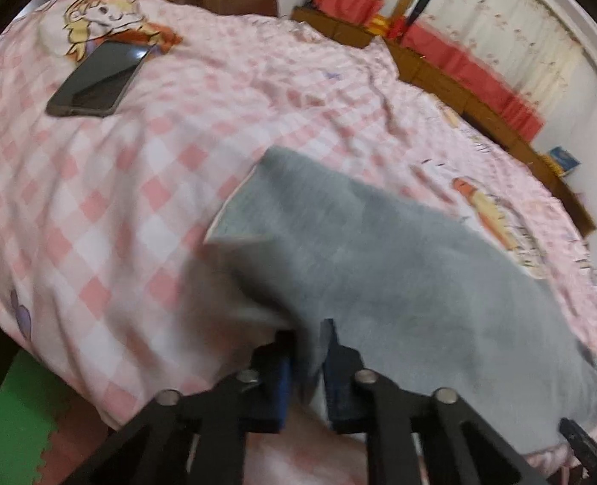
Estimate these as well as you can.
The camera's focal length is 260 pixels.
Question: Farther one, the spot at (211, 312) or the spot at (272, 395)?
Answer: spot at (211, 312)

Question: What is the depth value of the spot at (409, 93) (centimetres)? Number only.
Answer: 66.6

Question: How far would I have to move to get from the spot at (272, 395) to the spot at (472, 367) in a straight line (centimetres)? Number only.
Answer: 13.8

